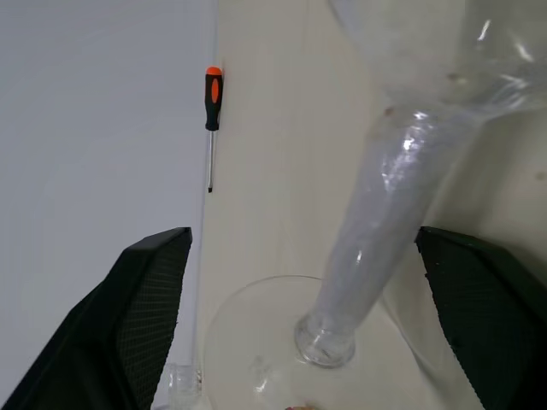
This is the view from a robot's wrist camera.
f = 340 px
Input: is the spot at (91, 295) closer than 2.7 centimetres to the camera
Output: no
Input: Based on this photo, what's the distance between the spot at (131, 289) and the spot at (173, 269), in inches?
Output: 0.9 inches
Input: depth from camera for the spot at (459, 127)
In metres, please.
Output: 0.073 metres
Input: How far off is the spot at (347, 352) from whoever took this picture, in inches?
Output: 5.1 inches
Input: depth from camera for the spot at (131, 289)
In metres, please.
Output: 0.063 metres
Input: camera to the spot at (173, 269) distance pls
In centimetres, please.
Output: 8.4 centimetres
